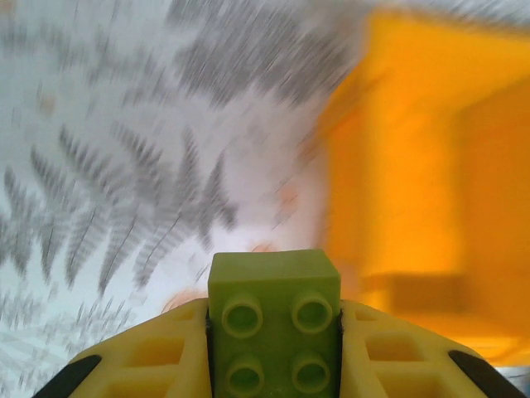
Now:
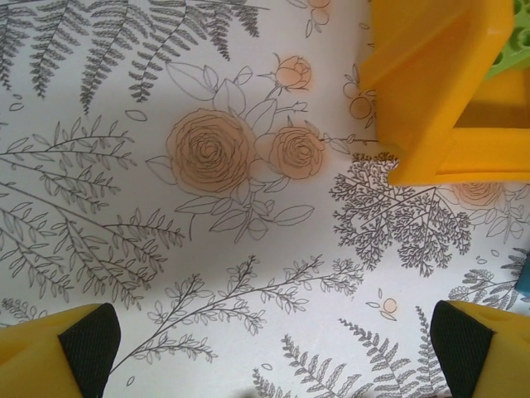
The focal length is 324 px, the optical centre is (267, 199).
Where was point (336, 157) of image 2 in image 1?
hidden
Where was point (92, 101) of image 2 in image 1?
[106, 288]
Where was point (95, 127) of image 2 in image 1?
[107, 307]
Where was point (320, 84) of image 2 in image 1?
hidden
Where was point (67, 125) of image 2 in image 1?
[87, 307]
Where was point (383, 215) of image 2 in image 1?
hidden
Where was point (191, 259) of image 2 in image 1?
out of view
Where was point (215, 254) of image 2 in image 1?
out of view
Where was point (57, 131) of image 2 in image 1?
[80, 312]
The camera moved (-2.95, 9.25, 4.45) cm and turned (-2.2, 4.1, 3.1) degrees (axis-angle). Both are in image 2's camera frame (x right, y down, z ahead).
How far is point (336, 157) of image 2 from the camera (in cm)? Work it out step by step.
In image 1: hidden, so can't triangulate
Depth by eye ≈ 16.2 cm
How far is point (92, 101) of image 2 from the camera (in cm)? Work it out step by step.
In image 1: (106, 288)
Lens distortion: small
Corrected for the turn = (106, 288) rotated by (2.2, -4.1, -3.1) degrees = (83, 287)
Disparity in y = 287 − 101 = 186 px
Pixels from centre = 287 − 199 = 88 px
Depth = (focal length × move down − pixels from centre × move ahead) ÷ disparity = (324 × 9.25 − 88 × 4.45) ÷ 186 = (2997 − 391.6) ÷ 186 = 2605.4 ÷ 186 = 14.0 cm
